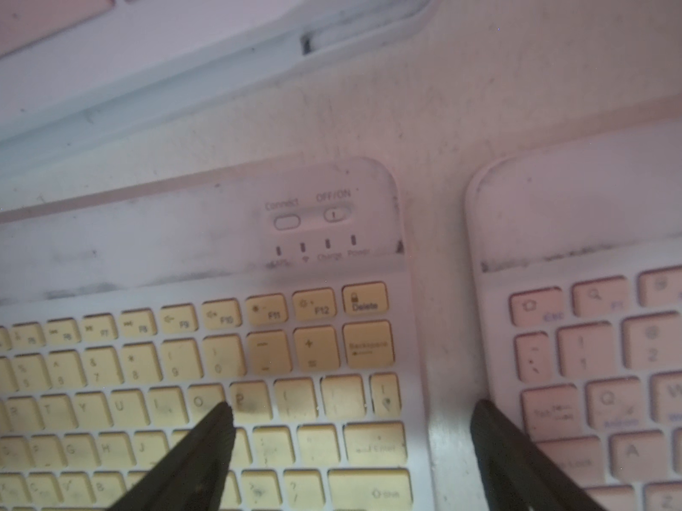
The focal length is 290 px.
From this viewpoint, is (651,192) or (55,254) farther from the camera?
(55,254)

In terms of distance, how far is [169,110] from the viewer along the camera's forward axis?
0.313ft

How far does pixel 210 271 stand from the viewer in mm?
103

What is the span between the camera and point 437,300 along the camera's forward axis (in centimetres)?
9.1

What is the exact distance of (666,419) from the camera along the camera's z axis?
0.271 feet

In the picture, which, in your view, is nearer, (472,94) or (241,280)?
(472,94)

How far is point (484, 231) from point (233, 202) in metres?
0.080

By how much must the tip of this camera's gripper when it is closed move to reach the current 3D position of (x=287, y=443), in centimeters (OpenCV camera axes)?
(-2.4, 1.5, 1.3)

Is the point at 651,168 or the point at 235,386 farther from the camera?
the point at 235,386

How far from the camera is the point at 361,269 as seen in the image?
9.3 centimetres

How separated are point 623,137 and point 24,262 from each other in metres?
0.207

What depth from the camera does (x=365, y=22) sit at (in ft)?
0.262

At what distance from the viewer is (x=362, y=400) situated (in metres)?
0.101

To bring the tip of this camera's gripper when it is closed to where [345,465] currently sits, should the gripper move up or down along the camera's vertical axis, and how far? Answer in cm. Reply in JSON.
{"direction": "down", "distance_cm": 2.2}

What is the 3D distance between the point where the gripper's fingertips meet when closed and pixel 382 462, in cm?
2.4

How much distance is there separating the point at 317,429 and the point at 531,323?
0.081 meters

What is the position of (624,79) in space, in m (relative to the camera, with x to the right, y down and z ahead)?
(0.077, -0.044, 0.074)

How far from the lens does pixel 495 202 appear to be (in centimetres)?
8.1

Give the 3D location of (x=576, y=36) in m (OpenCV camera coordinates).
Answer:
(0.064, -0.055, 0.074)

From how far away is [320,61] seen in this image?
8.5 centimetres

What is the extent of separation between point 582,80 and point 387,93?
53 mm

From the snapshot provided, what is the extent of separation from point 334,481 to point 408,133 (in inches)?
4.65

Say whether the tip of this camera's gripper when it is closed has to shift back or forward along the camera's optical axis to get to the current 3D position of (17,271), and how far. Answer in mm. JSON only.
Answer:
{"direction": "forward", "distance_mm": 23}

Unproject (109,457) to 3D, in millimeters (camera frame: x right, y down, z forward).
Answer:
(-98, 80, 125)
